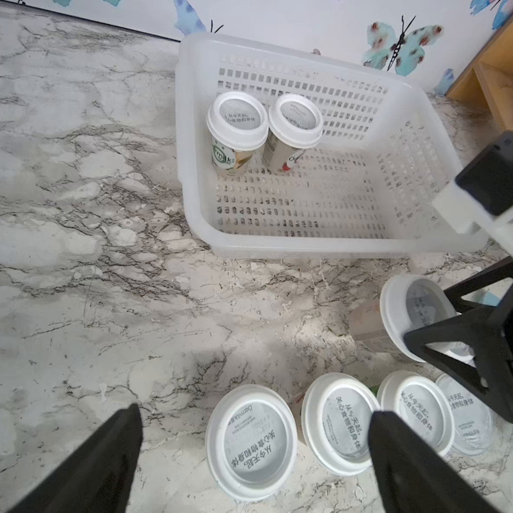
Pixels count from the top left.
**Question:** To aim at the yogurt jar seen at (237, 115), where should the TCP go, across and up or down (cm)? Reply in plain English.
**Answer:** You point straight at the yogurt jar seen at (237, 115) after moving 1.9 cm to the left and 7.6 cm up.

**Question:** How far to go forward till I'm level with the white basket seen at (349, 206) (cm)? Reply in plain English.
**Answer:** Only counting the approach direction, the white basket is forward of the fingertip plane by 35.6 cm.

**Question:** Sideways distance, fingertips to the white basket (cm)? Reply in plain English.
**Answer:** The off-center distance of the white basket from the gripper centerline is 14.3 cm to the right.

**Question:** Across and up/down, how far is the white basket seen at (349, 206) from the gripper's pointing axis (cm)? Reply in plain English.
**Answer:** To line the gripper up with the white basket seen at (349, 206) in its own frame, it should move 14.3 cm to the right and 4.1 cm down.

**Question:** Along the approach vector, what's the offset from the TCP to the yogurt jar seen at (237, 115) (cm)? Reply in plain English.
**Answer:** Looking down the gripper's axis, the fingertips are behind the yogurt jar seen at (237, 115) by 31.1 cm.

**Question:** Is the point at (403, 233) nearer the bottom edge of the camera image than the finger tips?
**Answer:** No.

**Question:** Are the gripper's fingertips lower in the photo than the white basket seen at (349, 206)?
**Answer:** Yes.

